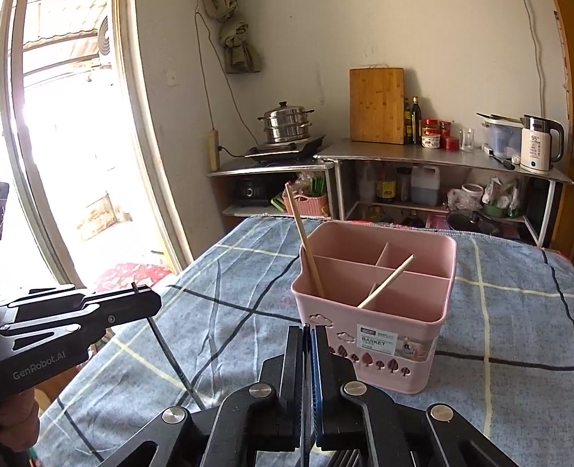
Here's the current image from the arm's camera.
[request] Could you figure out which of the spot at pixel (455, 224) and the spot at pixel (443, 367) is farther away?
[reply] spot at pixel (455, 224)
[request] what is distance of the spot at pixel (118, 160) to the camera
Answer in centimeters. Just the number.
[reply] 265.9
[request] What depth would a depth sensor at the camera report for the spot at pixel (449, 259) in centimeters? Just the number.
[reply] 23.4
[request] How distant is the spot at pixel (395, 223) from the spot at pixel (271, 28) in centimeters? Just the number.
[reply] 148.0
[request] Please report the distance between the lens and the spot at pixel (395, 223). Answer in centimeters. Just the number.
[reply] 158.1
[request] Let me know whether the spot at pixel (285, 391) is farther from the camera than 5cm.
[reply] Yes.
[request] What's the distance from my viewpoint to the spot at pixel (271, 28) in centimeters? Just the number.
[reply] 142.5
